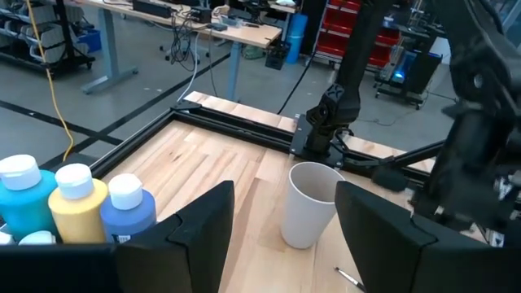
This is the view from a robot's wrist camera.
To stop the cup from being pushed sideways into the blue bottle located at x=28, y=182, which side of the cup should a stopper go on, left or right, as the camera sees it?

left

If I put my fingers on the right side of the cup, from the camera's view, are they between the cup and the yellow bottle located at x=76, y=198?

no

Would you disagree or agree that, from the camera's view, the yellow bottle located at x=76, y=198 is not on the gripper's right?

agree

